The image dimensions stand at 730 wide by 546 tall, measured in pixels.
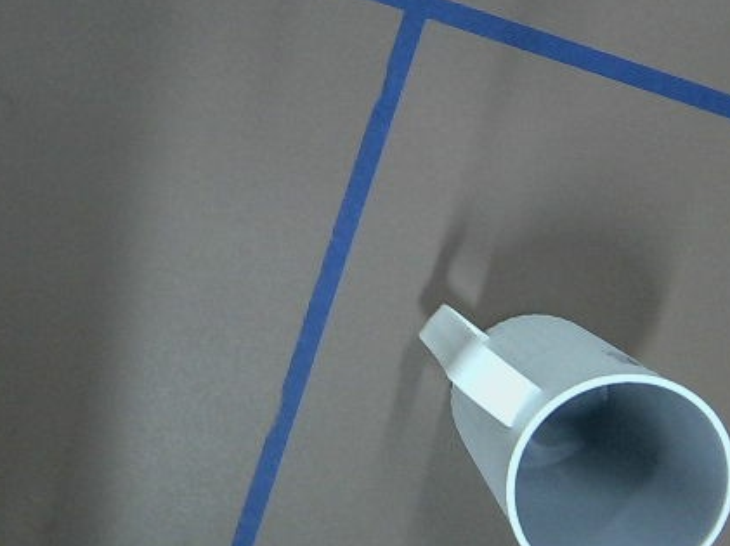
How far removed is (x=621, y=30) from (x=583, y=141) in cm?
5.1

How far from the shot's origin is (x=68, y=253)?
34.5 centimetres

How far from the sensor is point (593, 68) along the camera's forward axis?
0.358 m

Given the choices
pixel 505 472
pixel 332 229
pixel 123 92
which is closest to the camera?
pixel 505 472

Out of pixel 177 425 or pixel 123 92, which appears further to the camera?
pixel 177 425

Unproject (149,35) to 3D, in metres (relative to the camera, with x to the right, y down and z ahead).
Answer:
(-0.091, -0.101, 0.330)

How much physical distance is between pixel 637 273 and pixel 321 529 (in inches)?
7.51

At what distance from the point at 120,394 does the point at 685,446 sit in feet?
0.779

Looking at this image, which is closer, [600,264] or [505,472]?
[505,472]

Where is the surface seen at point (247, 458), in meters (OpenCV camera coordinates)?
(-0.055, 0.086, 0.375)

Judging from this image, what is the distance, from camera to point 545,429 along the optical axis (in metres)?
0.387

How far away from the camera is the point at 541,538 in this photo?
0.327 m

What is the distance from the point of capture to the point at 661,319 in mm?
387

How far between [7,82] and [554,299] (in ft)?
0.855

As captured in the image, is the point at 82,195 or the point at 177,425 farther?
the point at 177,425

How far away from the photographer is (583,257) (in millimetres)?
376

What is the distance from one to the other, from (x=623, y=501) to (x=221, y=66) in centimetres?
24.9

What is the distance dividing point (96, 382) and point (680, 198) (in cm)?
27.9

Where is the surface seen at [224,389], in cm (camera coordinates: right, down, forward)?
(-6.4, 5.3, 36.7)

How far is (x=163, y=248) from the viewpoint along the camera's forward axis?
0.350 metres

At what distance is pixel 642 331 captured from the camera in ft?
1.272

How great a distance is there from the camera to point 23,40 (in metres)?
0.324

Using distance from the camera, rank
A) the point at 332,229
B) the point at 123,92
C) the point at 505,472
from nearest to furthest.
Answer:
the point at 505,472 < the point at 123,92 < the point at 332,229
